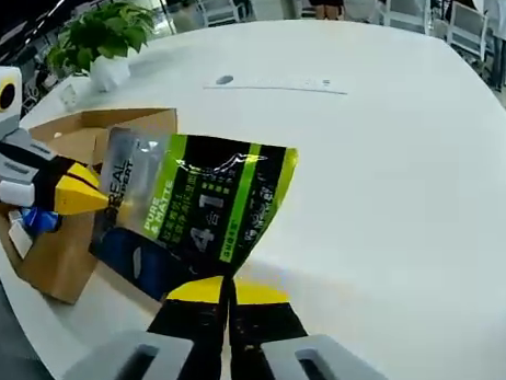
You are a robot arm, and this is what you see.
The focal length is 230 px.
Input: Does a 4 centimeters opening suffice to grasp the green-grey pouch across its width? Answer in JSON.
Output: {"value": false}
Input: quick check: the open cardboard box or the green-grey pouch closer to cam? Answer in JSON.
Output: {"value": "green-grey pouch"}
